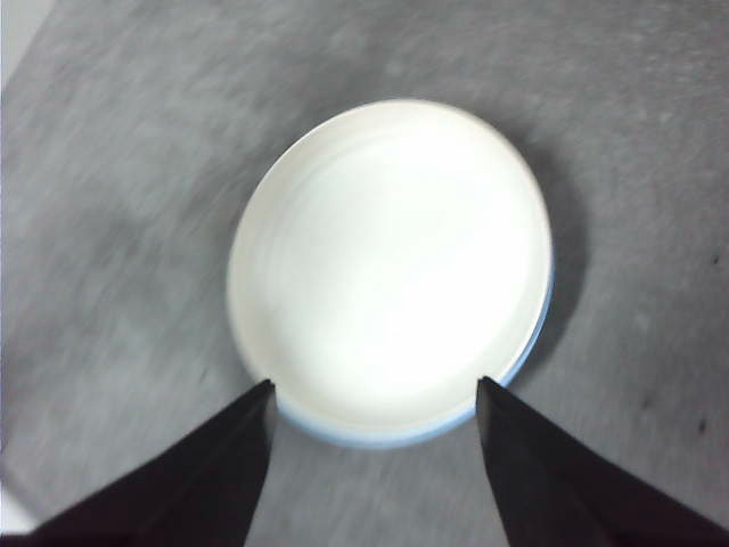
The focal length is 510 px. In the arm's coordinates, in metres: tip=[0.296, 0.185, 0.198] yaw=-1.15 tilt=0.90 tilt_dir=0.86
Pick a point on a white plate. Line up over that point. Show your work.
White plate: at (391, 264)
Spot straight below the gripper: (530, 453)
Gap right in the image ≈ -0.070 m
Gap up in the image ≈ 0.113 m
Image right, in the arm's axes = (cos(yaw), sin(yaw)) = (cos(-1.15), sin(-1.15)) = (0.408, -0.913)
Image up, in the arm's axes = (-sin(yaw), cos(yaw)) = (0.913, 0.408)
Move = gap right * image right + gap up * image up = -0.070 * (0.408, -0.913) + 0.113 * (0.913, 0.408) = (0.075, 0.110) m
New position = tip + move = (0.296, 0.185) + (0.075, 0.110) = (0.371, 0.295) m
Length of the move = sqrt(0.075^2 + 0.110^2) = 0.133 m
Lined up already (within 0.02 m)? 0.133 >= 0.02, so no
